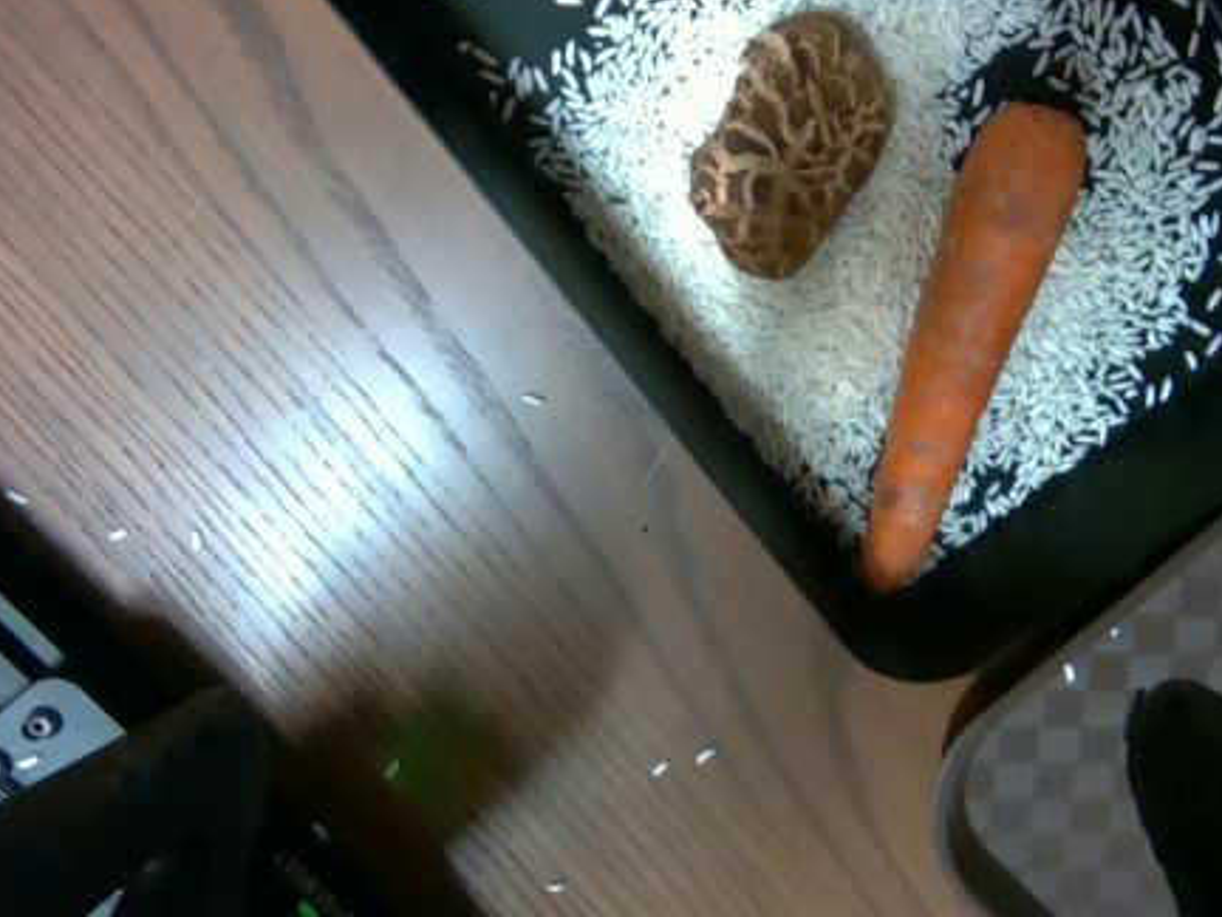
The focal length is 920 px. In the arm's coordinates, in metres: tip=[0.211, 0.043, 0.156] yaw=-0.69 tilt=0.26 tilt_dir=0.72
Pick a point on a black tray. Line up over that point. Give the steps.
Black tray: at (1028, 581)
Going straight down, the gripper lands at: (672, 414)
Gap right in the picture ≈ 0.102 m
Gap up in the picture ≈ -0.048 m
Picture right, in the arm's axes = (cos(yaw), sin(yaw)) = (cos(-0.69), sin(-0.69)) = (0.771, -0.637)
Picture up, in the arm's axes = (-sin(yaw), cos(yaw)) = (0.637, 0.771)
Move = gap right × picture right + gap up × picture up = 0.102 × (0.771, -0.637) + (-0.048) × (0.637, 0.771) = (0.048, -0.102) m
Target = tip + move = (0.211, 0.043) + (0.048, -0.102) = (0.259, -0.059) m
Length of the move = √(0.048² + (-0.102)²) = 0.113 m
Lined up to begin with (within 0.02 m)? 0.113 ≥ 0.02, so no
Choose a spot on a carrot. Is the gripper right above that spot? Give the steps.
Carrot: at (1022, 168)
Going straight down, the gripper lands at: (672, 414)
Gap right in the picture ≈ 0.084 m
Gap up in the picture ≈ 0.065 m
Picture right, in the arm's axes = (cos(yaw), sin(yaw)) = (cos(-0.69), sin(-0.69)) = (0.771, -0.637)
Picture up, in the arm's axes = (-sin(yaw), cos(yaw)) = (0.637, 0.771)
Move = gap right × picture right + gap up × picture up = 0.084 × (0.771, -0.637) + 0.065 × (0.637, 0.771) = (0.106, -0.003) m
Target = tip + move = (0.211, 0.043) + (0.106, -0.003) = (0.317, 0.040) m
Length of the move = √(0.106² + (-0.003)²) = 0.106 m
Lined up (within 0.02 m)? 0.106 ≥ 0.02, so no
